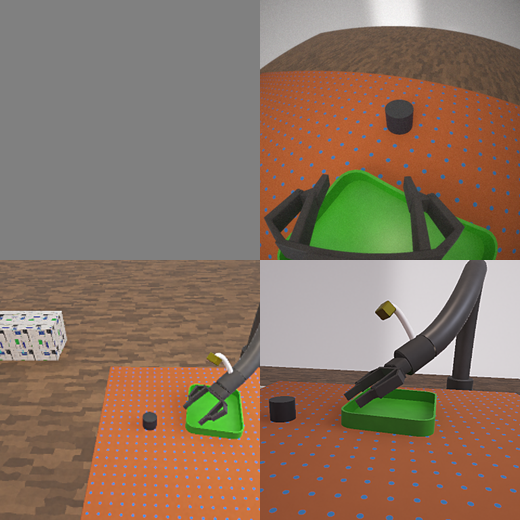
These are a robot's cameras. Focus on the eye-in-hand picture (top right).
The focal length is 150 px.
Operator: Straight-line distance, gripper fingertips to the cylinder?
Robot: 0.111 metres.
